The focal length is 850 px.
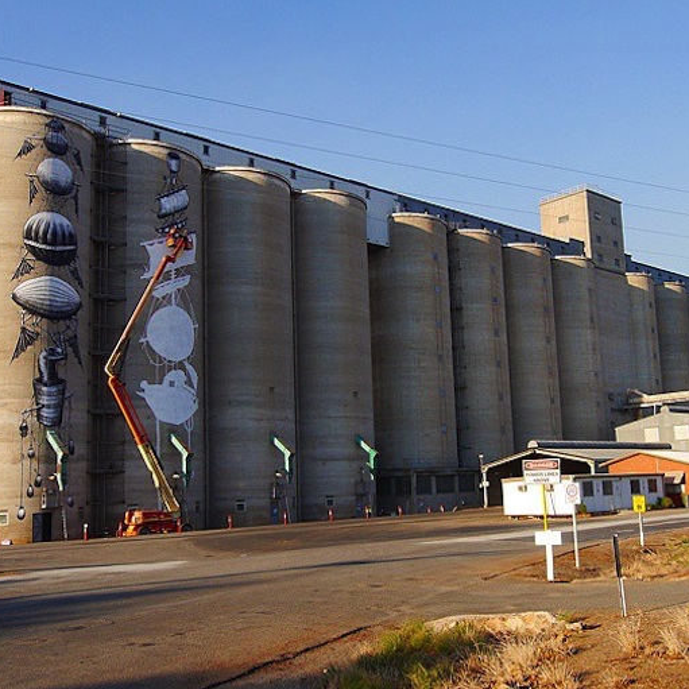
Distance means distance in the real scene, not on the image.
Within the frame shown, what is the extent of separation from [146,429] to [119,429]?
1.74 m

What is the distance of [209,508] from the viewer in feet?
197

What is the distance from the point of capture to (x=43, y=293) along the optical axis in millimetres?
53243

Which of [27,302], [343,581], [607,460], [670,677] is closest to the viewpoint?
[670,677]

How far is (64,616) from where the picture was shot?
18008 millimetres

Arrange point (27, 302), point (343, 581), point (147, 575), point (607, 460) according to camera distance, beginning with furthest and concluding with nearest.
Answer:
point (607, 460)
point (27, 302)
point (147, 575)
point (343, 581)

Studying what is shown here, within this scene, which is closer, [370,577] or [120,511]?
[370,577]

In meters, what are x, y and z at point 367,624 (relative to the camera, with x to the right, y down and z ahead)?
(0.42, 5.18, 15.58)

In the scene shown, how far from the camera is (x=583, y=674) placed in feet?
31.8

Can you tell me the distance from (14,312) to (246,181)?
2100 cm

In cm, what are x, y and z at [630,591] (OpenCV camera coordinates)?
(593, 512, 1732)

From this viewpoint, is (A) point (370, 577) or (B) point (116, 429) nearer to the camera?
(A) point (370, 577)

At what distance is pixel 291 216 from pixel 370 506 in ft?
81.7

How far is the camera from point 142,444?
54.8 meters

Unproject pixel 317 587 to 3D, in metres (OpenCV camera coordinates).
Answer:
(-0.69, 6.25, 21.80)

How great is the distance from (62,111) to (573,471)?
167 ft

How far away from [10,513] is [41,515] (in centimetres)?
173

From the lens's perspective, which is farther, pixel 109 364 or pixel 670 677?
pixel 109 364

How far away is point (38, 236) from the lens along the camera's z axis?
53.6 metres

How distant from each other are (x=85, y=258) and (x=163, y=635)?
45226mm

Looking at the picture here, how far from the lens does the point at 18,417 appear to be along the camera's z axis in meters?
51.6

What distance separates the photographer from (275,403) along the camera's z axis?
63015mm

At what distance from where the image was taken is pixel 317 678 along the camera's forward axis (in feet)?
37.4
